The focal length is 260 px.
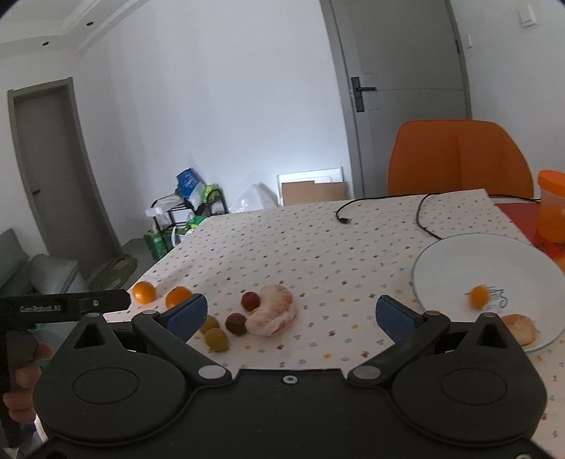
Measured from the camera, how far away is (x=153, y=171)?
2.103 metres

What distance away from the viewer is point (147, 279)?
0.447 metres

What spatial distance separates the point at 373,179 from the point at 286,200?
0.619m

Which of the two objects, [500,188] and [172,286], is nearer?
[172,286]

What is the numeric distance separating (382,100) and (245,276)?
1524mm

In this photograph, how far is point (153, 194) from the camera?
7.280 feet

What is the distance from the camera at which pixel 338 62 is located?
1.392m

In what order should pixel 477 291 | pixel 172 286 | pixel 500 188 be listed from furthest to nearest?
pixel 500 188 > pixel 172 286 > pixel 477 291

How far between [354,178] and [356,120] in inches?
15.40

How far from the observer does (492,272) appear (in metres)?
0.266

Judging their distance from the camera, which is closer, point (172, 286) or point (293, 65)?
point (172, 286)

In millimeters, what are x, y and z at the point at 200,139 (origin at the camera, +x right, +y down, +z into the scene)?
(-697, -735, 1873)

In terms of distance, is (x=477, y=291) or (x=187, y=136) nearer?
(x=477, y=291)

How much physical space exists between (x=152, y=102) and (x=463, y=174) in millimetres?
2226

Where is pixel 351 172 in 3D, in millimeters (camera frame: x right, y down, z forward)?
(412, -415, 1713)

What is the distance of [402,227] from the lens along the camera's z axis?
1.427 ft

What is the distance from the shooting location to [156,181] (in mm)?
2148

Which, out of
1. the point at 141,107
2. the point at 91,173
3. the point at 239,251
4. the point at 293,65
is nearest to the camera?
the point at 239,251

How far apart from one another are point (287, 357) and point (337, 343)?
52 millimetres

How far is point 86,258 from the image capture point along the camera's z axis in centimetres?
205.9

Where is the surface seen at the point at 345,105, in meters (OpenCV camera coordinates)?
(0.347, -0.817, 1.518)

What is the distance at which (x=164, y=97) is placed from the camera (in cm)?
176.3

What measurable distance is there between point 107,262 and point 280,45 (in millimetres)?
2583
